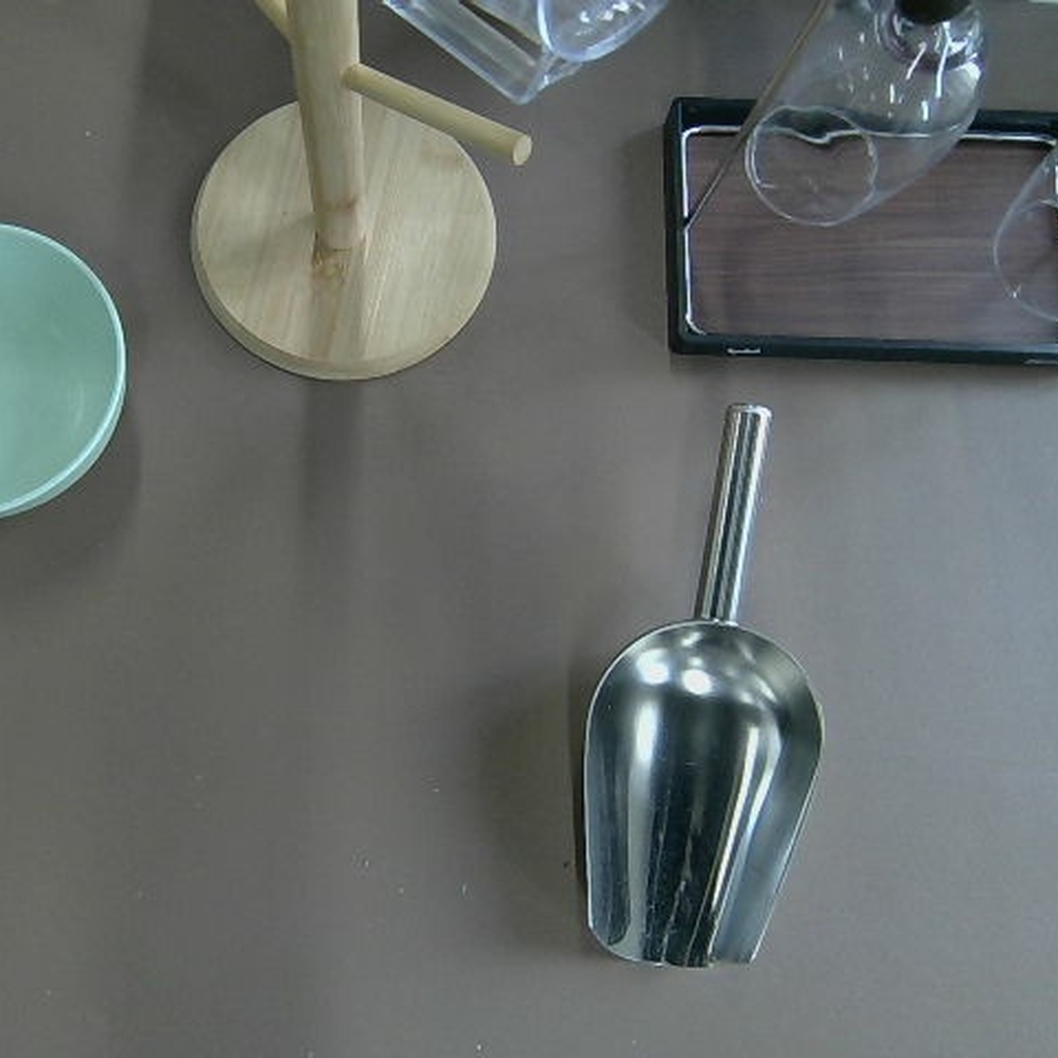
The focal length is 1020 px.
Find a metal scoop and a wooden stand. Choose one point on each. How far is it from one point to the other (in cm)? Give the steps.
Metal scoop: at (706, 717), depth ≈ 43.7 cm
Wooden stand: at (344, 214), depth ≈ 46.5 cm
Offset in the image plane ≈ 27.3 cm
Depth offset = 46.5 − 43.7 = 2.8 cm
Distance = √(offset in the image plane² + depth offset²) = √(27.3² + 2.8²) = 27.4 cm
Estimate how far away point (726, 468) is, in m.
0.43
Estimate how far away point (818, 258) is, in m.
0.51
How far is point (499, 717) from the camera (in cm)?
45.9
